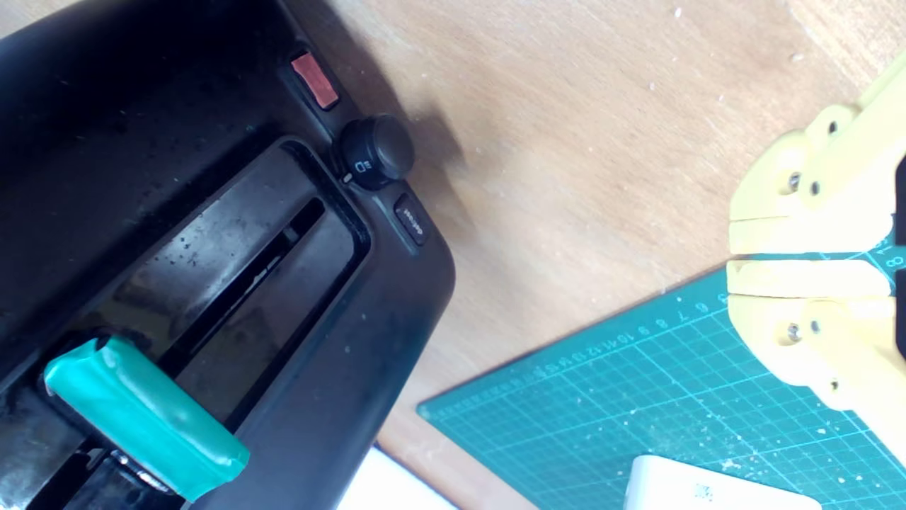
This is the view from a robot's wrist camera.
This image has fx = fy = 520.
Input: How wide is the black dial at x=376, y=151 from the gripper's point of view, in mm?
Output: 38 mm
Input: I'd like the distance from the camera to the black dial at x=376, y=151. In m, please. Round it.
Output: 0.26 m
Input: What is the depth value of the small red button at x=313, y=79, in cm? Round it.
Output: 26 cm
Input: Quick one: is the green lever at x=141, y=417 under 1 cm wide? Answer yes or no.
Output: No
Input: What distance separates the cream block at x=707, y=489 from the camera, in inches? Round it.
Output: 16 in
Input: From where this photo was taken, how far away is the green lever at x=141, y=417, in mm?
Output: 158 mm
